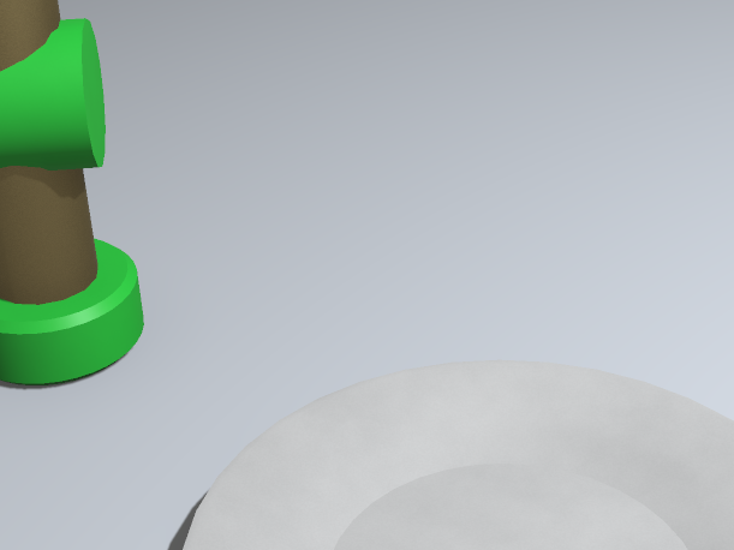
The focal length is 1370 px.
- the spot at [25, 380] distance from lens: 61.7 centimeters
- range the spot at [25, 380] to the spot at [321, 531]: 17.2 centimeters
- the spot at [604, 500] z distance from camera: 53.8 centimeters
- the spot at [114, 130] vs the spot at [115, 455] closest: the spot at [115, 455]
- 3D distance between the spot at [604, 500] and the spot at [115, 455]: 20.3 centimeters
